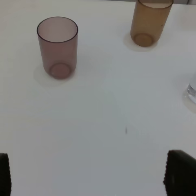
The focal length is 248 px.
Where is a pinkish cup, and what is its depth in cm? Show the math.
Position in the image: (58, 46)
Edges: (57, 16), (57, 79)
Apparent span = 79 − 16 = 63 px
Actual span ≈ 10.4 cm
Depth = focal length × actual span / apparent span = 248 × 10.4 / 63 = 40.9 cm
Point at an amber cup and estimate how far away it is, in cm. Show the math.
Position in the image: (149, 22)
Edges: (133, 18), (164, 24)
Apparent span = √((164 − 133)² + (24 − 18)²) = 32 px
Actual span ≈ 6.0 cm
Depth = focal length × actual span / apparent span = 248 × 6.0 / 32 = 46.5 cm
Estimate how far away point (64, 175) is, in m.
0.334
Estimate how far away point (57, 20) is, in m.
0.404
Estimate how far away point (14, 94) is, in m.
0.423
